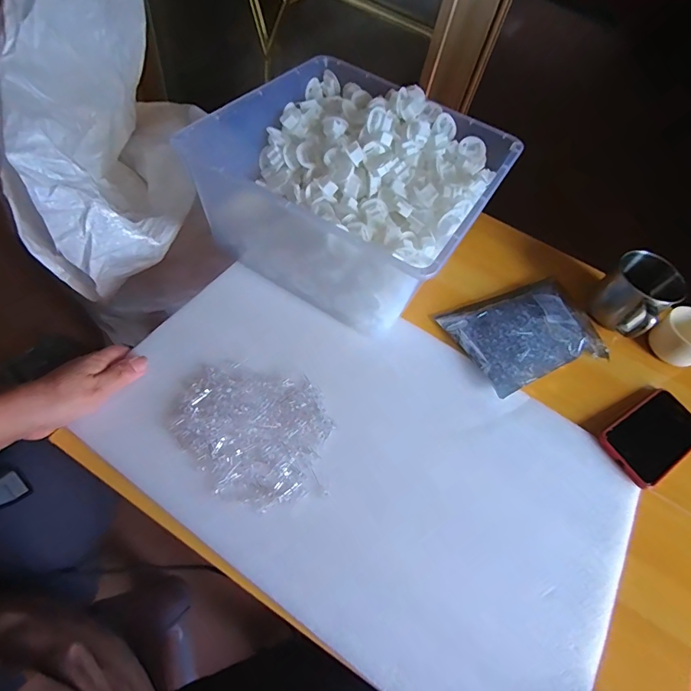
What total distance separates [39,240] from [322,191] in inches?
15.23

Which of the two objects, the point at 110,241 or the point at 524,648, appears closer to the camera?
the point at 524,648

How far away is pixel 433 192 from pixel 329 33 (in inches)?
35.15

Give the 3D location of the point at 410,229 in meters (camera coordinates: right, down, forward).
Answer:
(0.077, -0.139, 0.515)

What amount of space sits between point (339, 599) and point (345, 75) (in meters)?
0.622

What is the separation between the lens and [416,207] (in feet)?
1.636

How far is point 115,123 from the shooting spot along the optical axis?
0.617m

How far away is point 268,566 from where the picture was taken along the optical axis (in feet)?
1.188

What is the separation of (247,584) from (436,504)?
7.17 inches

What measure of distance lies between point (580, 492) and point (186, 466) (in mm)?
384

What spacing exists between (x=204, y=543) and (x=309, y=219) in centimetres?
32.0

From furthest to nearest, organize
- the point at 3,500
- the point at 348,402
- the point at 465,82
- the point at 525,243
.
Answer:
the point at 465,82
the point at 525,243
the point at 348,402
the point at 3,500

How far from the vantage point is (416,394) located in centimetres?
47.3

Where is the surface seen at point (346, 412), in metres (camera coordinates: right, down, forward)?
(0.001, 0.070, 0.447)

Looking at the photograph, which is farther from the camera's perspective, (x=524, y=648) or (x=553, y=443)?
(x=553, y=443)

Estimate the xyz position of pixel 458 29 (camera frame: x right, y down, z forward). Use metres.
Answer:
(0.174, -0.488, 0.663)

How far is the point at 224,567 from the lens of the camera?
36.6 cm

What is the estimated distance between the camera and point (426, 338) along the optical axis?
521mm

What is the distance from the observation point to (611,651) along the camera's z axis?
394 mm

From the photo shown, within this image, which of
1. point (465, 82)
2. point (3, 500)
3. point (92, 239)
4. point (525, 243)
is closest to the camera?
point (3, 500)

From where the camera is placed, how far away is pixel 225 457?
1.307 feet

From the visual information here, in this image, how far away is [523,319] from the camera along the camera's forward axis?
1.723ft

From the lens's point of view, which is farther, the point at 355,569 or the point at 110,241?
the point at 110,241
